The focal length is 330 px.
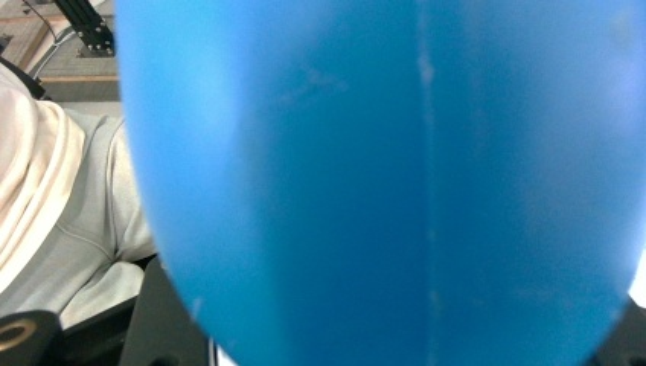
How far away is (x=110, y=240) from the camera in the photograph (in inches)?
14.79

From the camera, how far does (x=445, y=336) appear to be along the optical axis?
56mm

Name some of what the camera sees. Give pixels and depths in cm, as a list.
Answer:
- bottle [381, 183]: 4.7 cm

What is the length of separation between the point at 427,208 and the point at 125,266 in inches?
15.73

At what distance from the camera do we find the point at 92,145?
1.230 feet

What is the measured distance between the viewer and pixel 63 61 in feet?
4.438

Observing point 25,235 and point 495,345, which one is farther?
point 25,235

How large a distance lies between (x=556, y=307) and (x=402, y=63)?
48mm

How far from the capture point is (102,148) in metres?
0.377

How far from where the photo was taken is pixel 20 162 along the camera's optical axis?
0.312 meters

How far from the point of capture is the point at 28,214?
298 mm

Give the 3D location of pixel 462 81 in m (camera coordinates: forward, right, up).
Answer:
(0.044, 0.019, 0.013)

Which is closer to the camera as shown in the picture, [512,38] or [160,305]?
[512,38]

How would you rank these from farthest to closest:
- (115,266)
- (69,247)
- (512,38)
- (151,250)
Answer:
1. (151,250)
2. (115,266)
3. (69,247)
4. (512,38)

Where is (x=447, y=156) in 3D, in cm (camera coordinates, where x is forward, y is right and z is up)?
(4.7, 1.8, 0.4)

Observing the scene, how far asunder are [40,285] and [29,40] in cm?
172.0

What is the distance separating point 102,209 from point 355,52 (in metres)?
0.406

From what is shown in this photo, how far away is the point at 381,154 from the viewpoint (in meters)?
0.046
